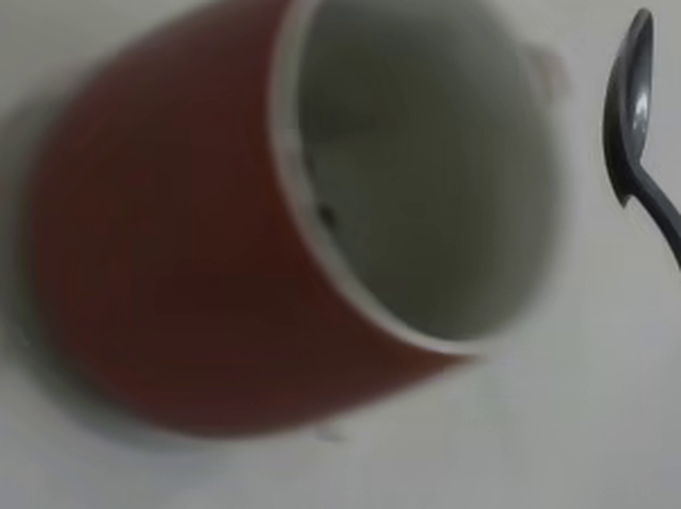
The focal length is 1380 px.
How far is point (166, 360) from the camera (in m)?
0.28
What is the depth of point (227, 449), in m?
0.33
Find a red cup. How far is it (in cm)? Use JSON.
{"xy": [295, 197], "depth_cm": 23.1}
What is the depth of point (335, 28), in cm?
27.1
